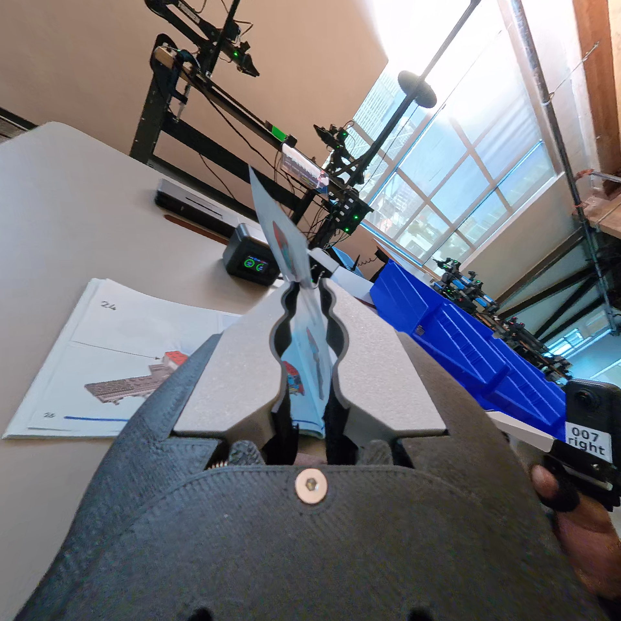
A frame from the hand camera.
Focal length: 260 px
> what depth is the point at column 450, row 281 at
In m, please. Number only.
2.436
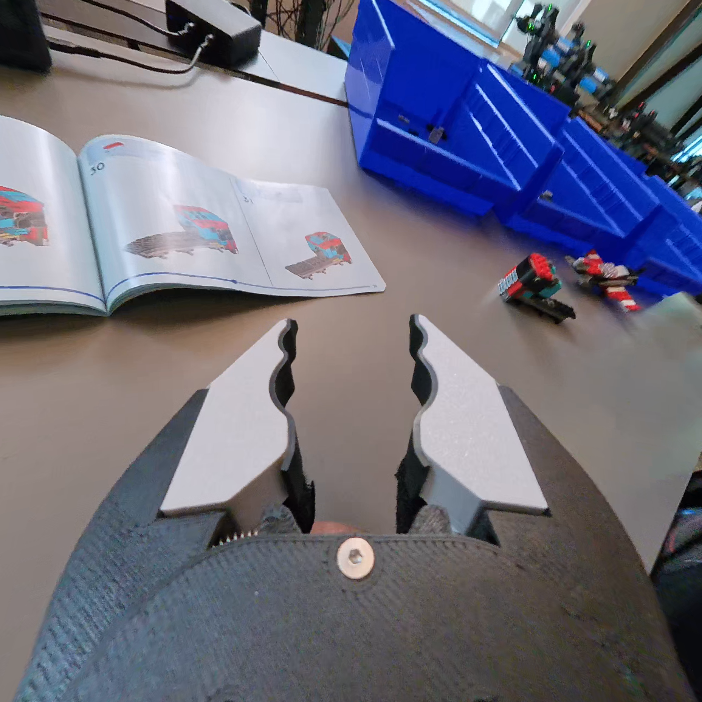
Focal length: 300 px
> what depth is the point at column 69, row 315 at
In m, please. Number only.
0.151
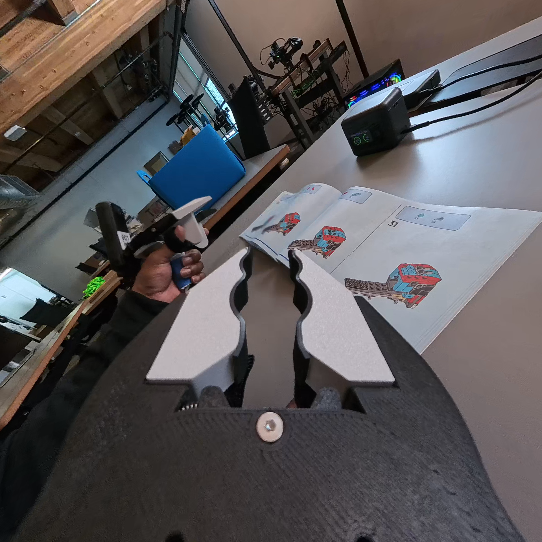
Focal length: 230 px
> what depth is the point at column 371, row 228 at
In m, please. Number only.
0.225
